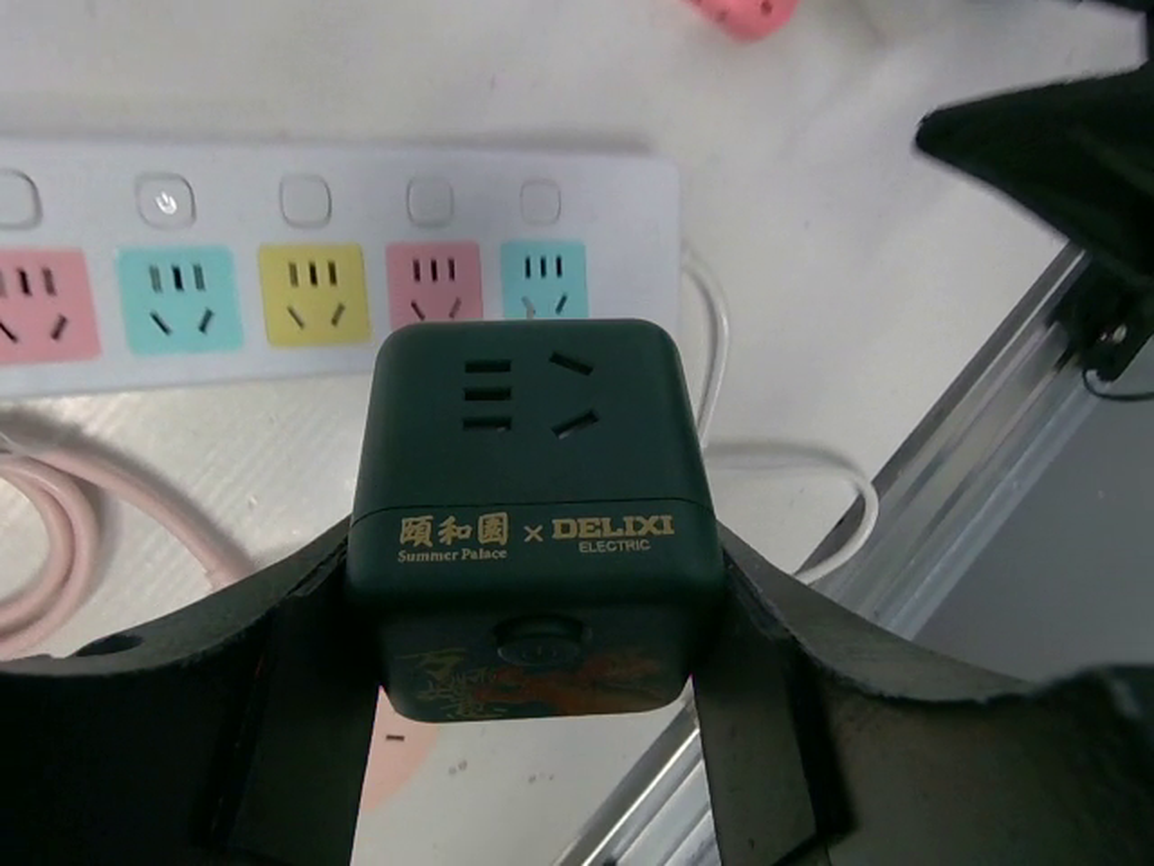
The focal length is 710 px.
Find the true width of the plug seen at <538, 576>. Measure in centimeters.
5.4

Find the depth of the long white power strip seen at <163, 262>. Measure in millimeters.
223

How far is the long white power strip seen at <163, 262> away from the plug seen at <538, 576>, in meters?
0.193

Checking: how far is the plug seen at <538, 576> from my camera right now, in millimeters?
98

